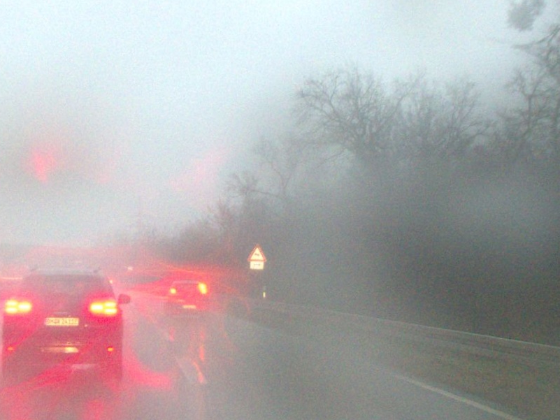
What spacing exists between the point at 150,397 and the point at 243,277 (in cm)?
3477

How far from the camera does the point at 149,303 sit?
625 inches

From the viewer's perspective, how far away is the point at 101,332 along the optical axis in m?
15.7

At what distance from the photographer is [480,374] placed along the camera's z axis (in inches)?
718

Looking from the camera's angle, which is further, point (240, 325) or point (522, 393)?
point (240, 325)

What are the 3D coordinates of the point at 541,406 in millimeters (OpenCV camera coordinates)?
(3197, 2295, 13881)

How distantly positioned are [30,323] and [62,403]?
3.76 ft

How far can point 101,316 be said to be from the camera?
51.5ft

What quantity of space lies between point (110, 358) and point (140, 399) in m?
0.70

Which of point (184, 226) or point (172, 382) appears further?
point (184, 226)

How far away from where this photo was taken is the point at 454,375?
1875cm

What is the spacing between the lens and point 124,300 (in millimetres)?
15829

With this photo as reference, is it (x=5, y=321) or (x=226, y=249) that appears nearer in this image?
(x=5, y=321)

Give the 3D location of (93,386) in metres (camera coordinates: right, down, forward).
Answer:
(-2.62, 2.35, 15.60)

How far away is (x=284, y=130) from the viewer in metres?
50.6

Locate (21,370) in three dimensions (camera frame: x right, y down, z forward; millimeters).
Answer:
(-3624, 2133, 15548)

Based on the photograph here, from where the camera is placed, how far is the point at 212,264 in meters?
50.5

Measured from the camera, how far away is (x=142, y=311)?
15830 mm

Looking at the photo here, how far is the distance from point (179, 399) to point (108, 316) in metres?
1.51

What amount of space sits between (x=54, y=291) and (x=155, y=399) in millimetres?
2030

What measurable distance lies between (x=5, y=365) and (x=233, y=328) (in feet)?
115
